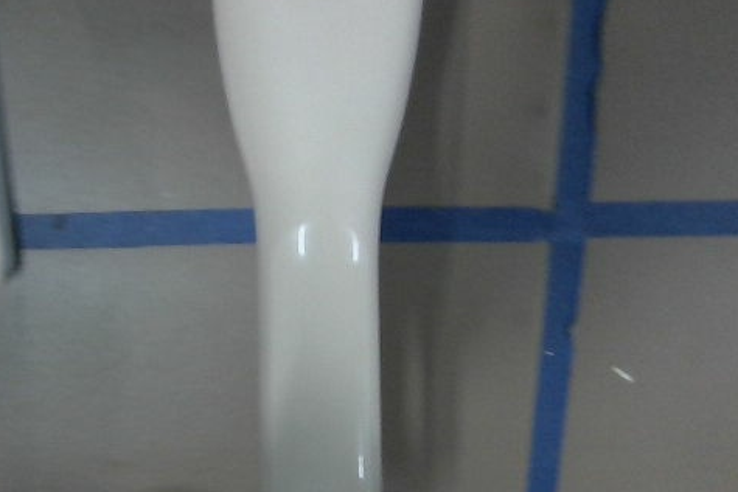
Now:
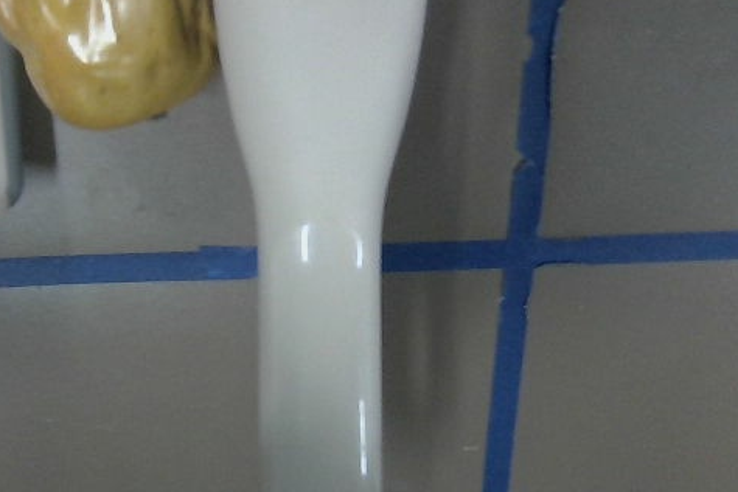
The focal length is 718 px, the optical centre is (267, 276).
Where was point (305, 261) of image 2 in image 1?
moved
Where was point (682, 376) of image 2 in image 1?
out of view
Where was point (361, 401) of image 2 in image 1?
moved
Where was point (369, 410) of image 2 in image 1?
moved
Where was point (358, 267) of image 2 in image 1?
moved
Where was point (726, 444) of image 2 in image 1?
out of view
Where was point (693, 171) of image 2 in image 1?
out of view
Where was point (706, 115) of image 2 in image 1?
out of view
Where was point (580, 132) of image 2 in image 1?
out of view
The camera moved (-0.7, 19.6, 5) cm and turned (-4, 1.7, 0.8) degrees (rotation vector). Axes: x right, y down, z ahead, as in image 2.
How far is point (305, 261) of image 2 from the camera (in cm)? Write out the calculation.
In image 1: it moved, so can't triangulate
Depth ~ 13.1 cm
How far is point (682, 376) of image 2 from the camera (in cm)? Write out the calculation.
In image 1: out of view, so can't triangulate
Depth ~ 25.5 cm
